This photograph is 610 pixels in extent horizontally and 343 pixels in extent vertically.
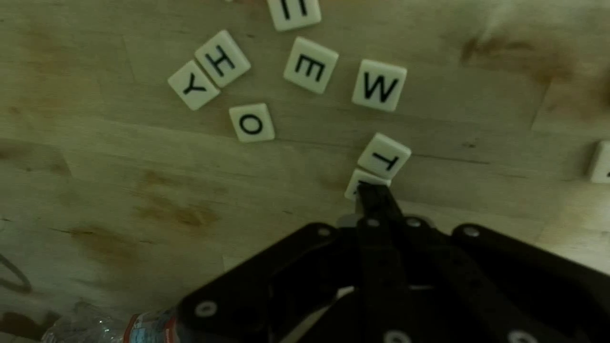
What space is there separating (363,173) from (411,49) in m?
0.061

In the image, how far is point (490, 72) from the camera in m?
0.136

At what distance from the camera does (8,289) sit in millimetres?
340

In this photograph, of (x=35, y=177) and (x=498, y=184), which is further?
(x=35, y=177)

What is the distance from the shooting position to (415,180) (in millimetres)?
172

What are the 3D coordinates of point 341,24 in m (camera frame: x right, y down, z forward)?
(0.013, -0.059, 0.138)

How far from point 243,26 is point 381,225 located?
0.324ft

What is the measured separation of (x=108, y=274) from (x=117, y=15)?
0.214 metres

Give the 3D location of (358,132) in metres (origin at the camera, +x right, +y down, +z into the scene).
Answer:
(0.024, -0.019, 0.163)

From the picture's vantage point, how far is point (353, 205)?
18.9 cm

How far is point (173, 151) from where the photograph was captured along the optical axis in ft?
0.638

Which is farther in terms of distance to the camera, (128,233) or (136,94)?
(128,233)

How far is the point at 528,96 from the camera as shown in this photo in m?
0.139

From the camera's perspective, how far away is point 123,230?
0.246 m

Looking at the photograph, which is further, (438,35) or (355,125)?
(355,125)

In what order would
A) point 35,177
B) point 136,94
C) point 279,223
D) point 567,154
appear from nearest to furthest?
point 567,154 → point 136,94 → point 279,223 → point 35,177

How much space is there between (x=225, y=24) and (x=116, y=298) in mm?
267

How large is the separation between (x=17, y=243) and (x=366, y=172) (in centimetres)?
29.5

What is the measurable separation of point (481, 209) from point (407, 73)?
80 mm

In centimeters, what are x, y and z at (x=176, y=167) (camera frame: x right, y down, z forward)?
(-7.5, -0.3, 20.1)

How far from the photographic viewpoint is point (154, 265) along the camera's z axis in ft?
0.862

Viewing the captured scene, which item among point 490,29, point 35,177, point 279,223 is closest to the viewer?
point 490,29

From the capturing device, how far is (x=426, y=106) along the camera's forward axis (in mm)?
149
